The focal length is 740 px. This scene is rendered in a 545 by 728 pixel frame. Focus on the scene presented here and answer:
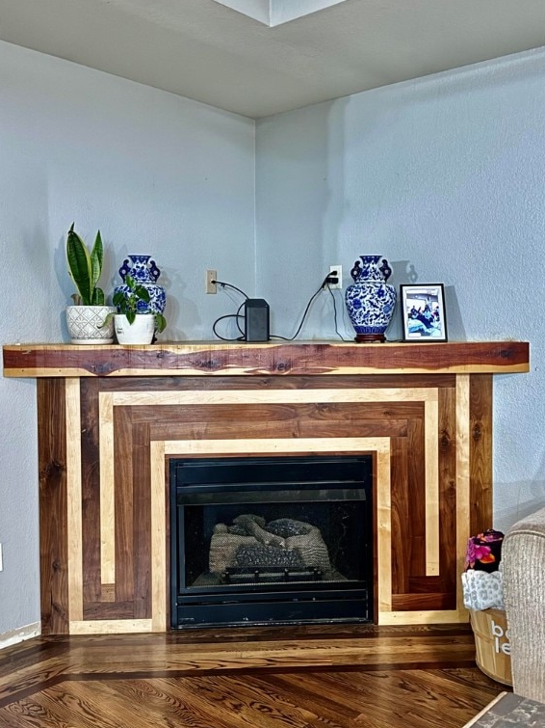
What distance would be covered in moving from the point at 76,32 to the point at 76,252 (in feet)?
2.29

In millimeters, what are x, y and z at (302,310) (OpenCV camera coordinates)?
(133, -232, 3243)

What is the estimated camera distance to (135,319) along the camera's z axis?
2.50 m

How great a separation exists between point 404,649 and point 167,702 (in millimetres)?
807

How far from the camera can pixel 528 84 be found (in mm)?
2560

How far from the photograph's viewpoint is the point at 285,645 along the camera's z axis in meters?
2.46

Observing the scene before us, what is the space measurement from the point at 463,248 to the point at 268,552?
4.34ft

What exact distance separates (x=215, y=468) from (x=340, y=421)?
47 cm

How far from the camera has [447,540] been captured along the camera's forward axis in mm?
2643

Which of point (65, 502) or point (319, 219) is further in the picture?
point (319, 219)

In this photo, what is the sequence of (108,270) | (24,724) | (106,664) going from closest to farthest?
(24,724) < (106,664) < (108,270)

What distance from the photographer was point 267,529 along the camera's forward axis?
8.68ft

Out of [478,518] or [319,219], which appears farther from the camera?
[319,219]

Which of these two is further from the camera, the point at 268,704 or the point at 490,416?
the point at 490,416

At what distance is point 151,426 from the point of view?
8.46 ft

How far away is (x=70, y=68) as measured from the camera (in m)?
2.65

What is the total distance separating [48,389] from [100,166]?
856 millimetres

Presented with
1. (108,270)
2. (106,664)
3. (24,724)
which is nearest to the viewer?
(24,724)

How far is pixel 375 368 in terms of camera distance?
2.54 metres

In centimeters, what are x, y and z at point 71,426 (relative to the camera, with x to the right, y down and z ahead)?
(-69, 22, 256)

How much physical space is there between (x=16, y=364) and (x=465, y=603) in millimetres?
1621

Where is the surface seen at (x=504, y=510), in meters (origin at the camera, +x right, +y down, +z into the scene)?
(0.84, 0.53, 2.68)

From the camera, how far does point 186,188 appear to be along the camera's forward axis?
307 cm
